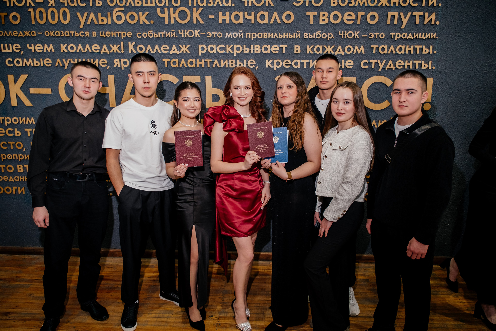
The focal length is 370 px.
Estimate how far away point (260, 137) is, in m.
2.23
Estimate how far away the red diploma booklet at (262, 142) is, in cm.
223.5
